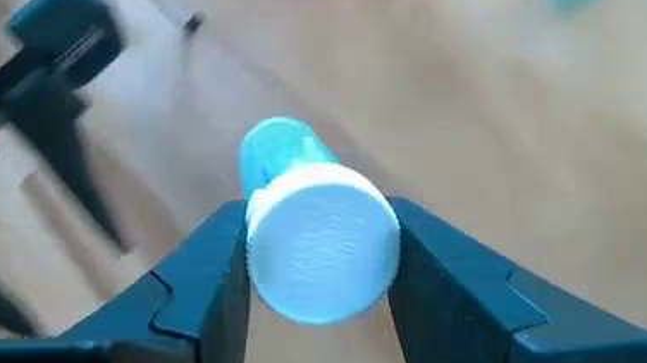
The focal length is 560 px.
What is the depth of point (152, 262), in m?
0.430
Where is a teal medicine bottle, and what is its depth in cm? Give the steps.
Location: (314, 229)
Edge pixels: (247, 225), (395, 212)
Apparent span = sqrt((395 - 247)^2 + (225 - 212)^2) = 149 px
Real span: about 2.4 cm
Distance = focal length * real span / apparent span = 560 * 2.4 / 149 = 9.0 cm
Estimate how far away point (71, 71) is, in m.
0.246
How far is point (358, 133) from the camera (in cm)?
25.6
